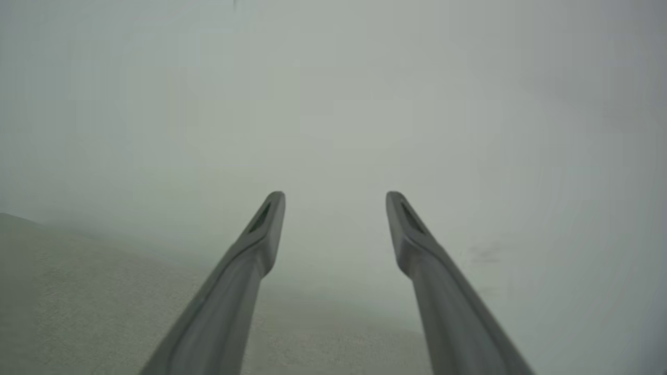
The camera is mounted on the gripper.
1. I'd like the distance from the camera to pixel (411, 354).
0.368 meters
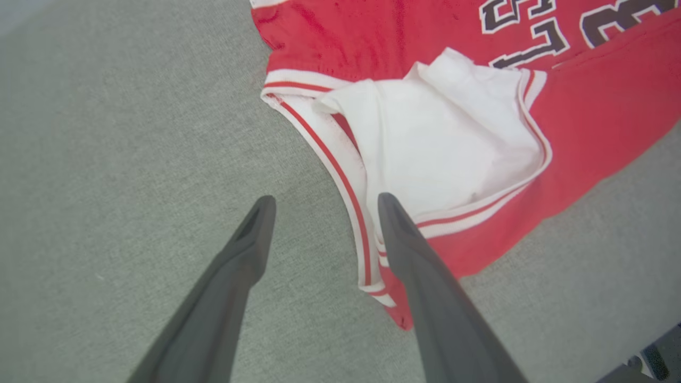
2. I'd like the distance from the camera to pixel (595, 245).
0.169 meters
